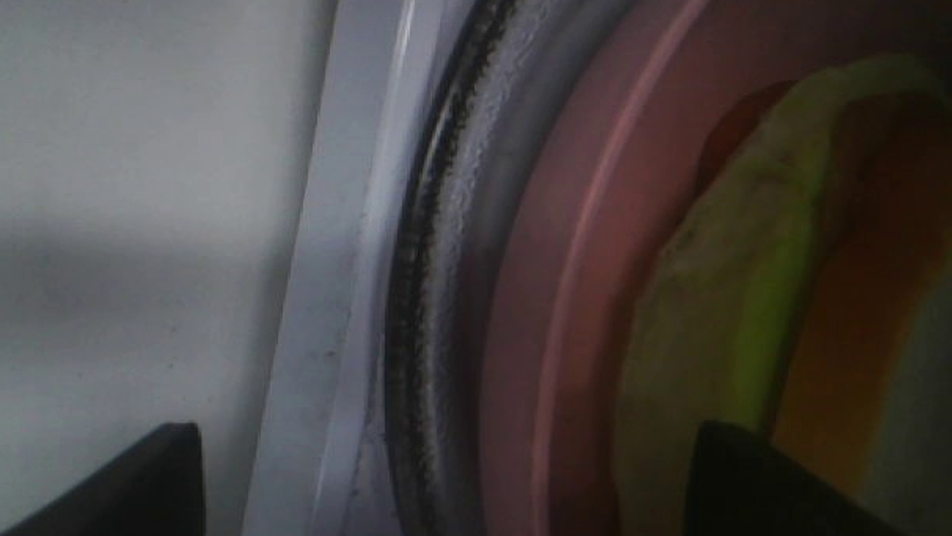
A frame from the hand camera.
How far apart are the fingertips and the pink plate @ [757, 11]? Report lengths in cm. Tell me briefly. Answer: About 11.8 cm straight-line.
